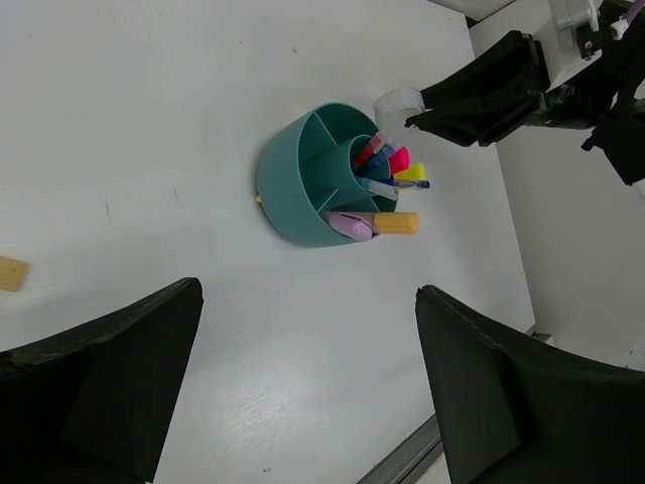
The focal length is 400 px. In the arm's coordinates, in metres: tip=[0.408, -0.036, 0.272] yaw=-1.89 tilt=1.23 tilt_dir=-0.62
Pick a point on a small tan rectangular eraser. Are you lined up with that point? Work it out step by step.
Small tan rectangular eraser: at (12, 269)
Where the gripper would land if lowered straight down: (127, 315)
Gap right in the image ≈ -0.086 m
Gap up in the image ≈ 0.028 m
Image right, in the arm's axes = (cos(yaw), sin(yaw)) = (cos(-1.89), sin(-1.89)) = (-0.314, -0.949)
Image up, in the arm's axes = (-sin(yaw), cos(yaw)) = (0.949, -0.314)
Move = gap right × image right + gap up × image up = -0.086 × (-0.314, -0.949) + 0.028 × (0.949, -0.314) = (0.054, 0.073) m
Goal = tip + move = (0.408, -0.036) + (0.054, 0.073) = (0.462, 0.037) m
Distance to move = √(0.054² + 0.073²) = 0.091 m
Lined up (within 0.02 m)? 0.091 ≥ 0.02, so no
